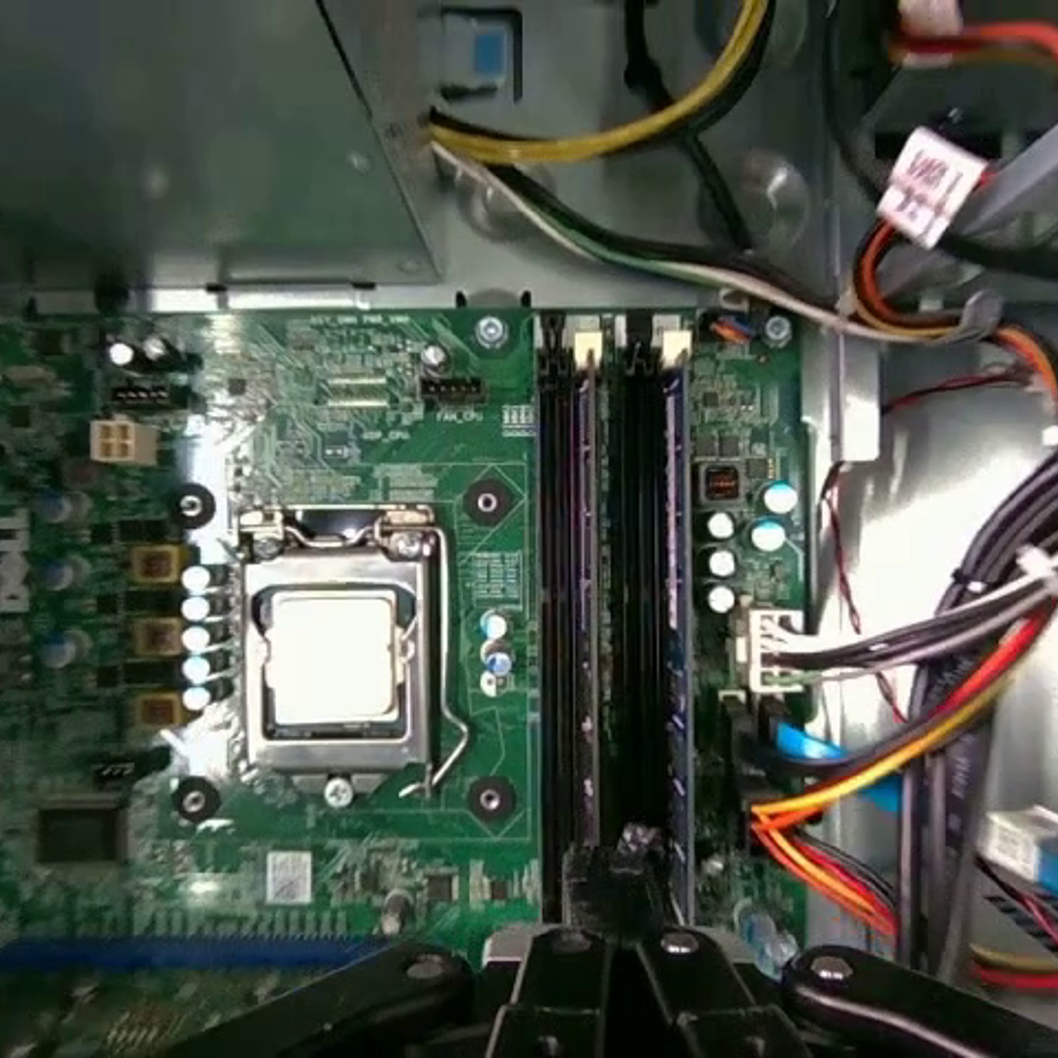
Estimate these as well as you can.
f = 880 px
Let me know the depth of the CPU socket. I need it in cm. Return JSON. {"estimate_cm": 21.7}
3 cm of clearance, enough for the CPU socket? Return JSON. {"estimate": false}
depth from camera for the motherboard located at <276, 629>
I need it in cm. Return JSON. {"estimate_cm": 21.7}
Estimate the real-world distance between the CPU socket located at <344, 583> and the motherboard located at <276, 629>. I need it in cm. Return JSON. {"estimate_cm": 2.0}
